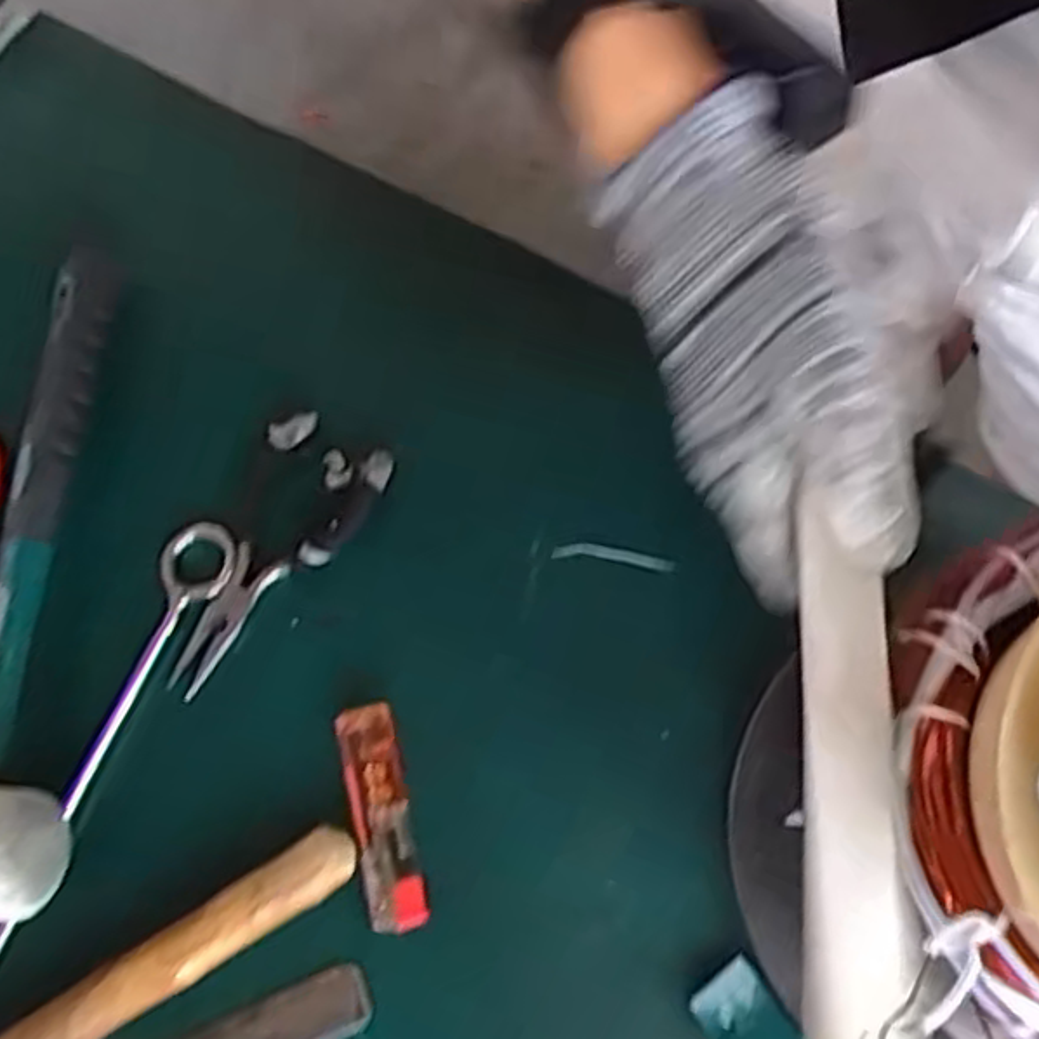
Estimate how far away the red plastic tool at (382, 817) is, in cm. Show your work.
Opposite edges: (360, 706), (404, 934)
Actual span parallel to the image plane ≈ 9.3 cm
Span in the image = sqrt((404 - 360)^2 + (934 - 706)^2) = 232 px
Focal length ≈ 1060 px
Depth = focal length * actual span / span in the image = 1060 * 9.3 / 232 = 42.5 cm
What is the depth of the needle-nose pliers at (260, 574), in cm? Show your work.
Opposite edges: (306, 411), (189, 702)
Actual span parallel to the image plane ≈ 13.5 cm
Span in the image = sqrt((306 - 189)^2 + (702 - 411)^2) = 314 px
Depth = focal length * actual span / span in the image = 1060 * 13.5 / 314 = 45.6 cm
